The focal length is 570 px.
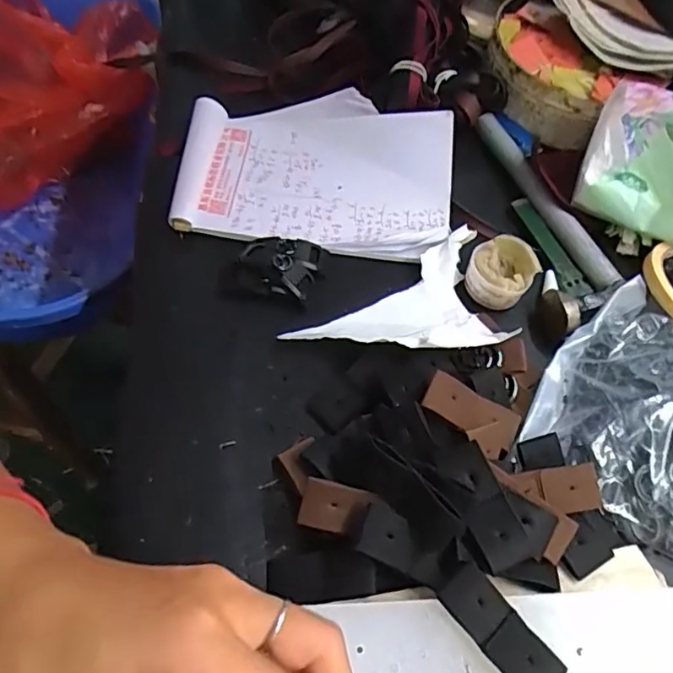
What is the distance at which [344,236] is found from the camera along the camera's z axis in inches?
17.54

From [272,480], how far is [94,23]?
2.291 feet

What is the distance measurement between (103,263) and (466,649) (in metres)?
0.65

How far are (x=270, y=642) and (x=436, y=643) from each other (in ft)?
0.37

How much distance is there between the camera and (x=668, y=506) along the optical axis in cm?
32.9

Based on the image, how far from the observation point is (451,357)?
382 millimetres

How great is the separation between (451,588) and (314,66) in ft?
1.56

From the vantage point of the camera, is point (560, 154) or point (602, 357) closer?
point (602, 357)

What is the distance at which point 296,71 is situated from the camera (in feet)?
1.79

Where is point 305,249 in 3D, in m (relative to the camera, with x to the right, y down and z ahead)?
(-0.023, -0.066, 0.431)

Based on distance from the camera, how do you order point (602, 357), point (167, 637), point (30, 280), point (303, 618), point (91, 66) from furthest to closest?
1. point (30, 280)
2. point (91, 66)
3. point (602, 357)
4. point (303, 618)
5. point (167, 637)

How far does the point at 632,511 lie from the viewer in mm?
336

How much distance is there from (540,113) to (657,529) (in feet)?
1.18

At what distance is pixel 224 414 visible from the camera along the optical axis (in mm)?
375

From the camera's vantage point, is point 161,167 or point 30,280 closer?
point 161,167

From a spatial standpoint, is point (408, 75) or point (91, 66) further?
point (91, 66)

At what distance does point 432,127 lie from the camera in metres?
0.46

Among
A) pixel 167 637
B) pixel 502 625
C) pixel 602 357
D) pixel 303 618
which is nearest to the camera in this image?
pixel 167 637

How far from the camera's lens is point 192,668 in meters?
0.17

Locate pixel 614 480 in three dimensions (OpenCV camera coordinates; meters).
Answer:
(0.167, 0.087, 0.338)

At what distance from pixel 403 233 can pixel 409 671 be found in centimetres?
29.7

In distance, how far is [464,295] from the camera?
1.403ft

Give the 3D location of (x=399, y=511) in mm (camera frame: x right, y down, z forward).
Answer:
(33, 92, 299)
